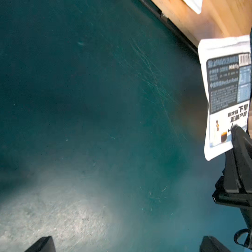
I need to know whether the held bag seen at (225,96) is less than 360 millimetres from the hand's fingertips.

yes

